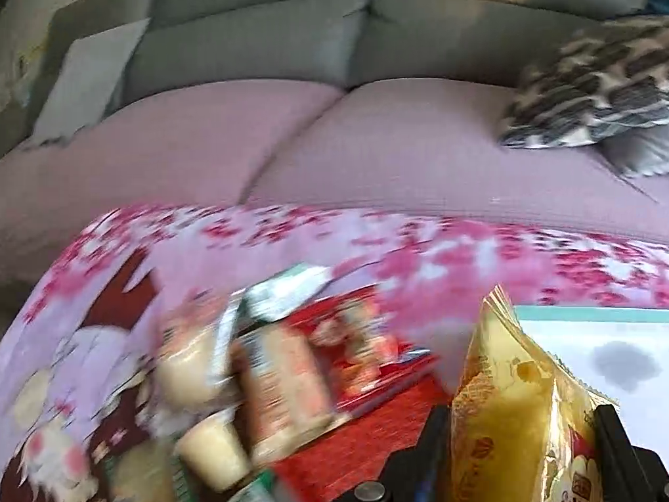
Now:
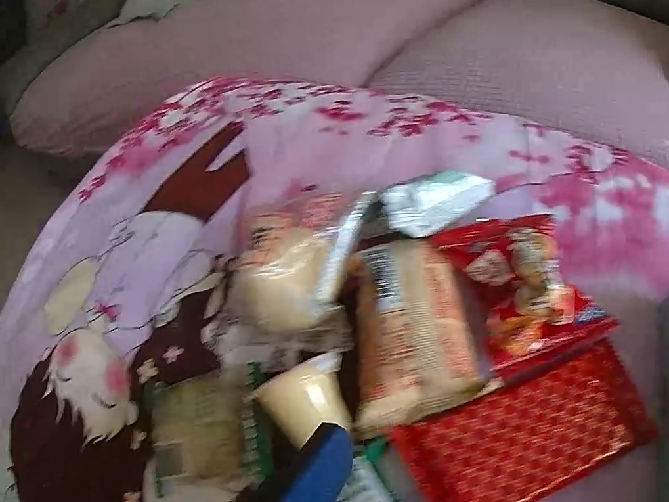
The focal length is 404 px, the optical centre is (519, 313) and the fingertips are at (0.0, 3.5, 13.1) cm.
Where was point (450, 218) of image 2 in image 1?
[299, 302]
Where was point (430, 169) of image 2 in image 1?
[287, 267]
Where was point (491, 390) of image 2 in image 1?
[341, 423]
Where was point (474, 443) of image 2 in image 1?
[333, 463]
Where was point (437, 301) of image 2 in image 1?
[294, 364]
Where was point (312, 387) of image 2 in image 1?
[217, 437]
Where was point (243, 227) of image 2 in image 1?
[157, 331]
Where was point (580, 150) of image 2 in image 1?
[411, 226]
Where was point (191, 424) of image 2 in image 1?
[137, 480]
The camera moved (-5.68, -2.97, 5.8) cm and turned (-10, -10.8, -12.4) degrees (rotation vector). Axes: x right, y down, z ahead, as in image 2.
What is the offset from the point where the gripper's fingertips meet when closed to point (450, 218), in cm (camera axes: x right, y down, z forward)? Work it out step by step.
Same point in image 1: (299, 302)
Lens distortion: too large to triangulate
Depth by eye ≈ 20.5 cm
Right of the camera ≈ -3.6 cm
Down from the camera ≈ -5.0 cm
From the fingertips = (right, down, depth) - fingertips = (-3.6, -5.0, 20.5) - (0.0, 3.5, 13.1) = (-3.6, -8.5, 7.4) cm
If I closed now, would that point be between the fingertips? no
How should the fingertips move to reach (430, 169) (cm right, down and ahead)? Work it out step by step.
Same point in image 1: (287, 267)
Lens distortion: too large to triangulate
Depth by eye ≈ 26.4 cm
Right of the camera ≈ -6.2 cm
Down from the camera ≈ -10.0 cm
From the fingertips = (right, down, depth) - fingertips = (-6.2, -10.0, 26.4) - (0.0, 3.5, 13.1) = (-6.2, -13.5, 13.3) cm
If I closed now, would that point be between the fingertips? no
